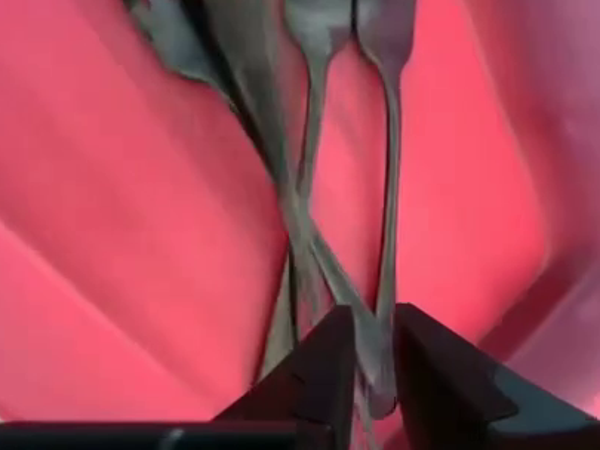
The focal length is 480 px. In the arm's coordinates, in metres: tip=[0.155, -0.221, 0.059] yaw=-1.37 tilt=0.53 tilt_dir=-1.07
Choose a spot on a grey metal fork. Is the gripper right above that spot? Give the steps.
Grey metal fork: at (307, 221)
Going straight down, the gripper lands at: (272, 260)
Gap right in the picture ≈ 0.011 m
Gap up in the picture ≈ 0.014 m
Picture right, in the arm's axes = (cos(yaw), sin(yaw)) = (cos(-1.37), sin(-1.37)) = (0.199, -0.980)
Picture up, in the arm's axes = (-sin(yaw), cos(yaw)) = (0.980, 0.199)
Move = gap right × picture right + gap up × picture up = 0.011 × (0.199, -0.980) + 0.014 × (0.980, 0.199) = (0.016, -0.008) m
Target = tip + move = (0.155, -0.221) + (0.016, -0.008) = (0.171, -0.229) m
Distance to move = √(0.016² + (-0.008)²) = 0.018 m
Lined up (within 0.02 m)? 0.018 < 0.02, so yes
